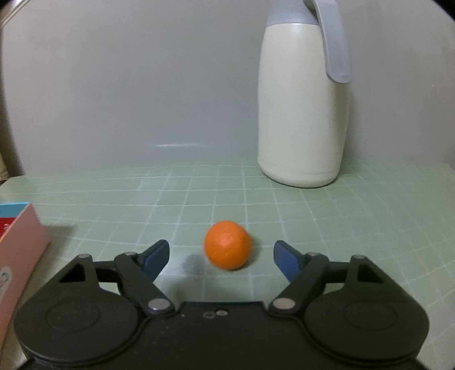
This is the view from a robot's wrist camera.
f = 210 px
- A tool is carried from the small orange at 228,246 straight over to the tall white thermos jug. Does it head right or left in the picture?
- Right
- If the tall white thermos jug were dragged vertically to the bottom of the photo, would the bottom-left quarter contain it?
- No
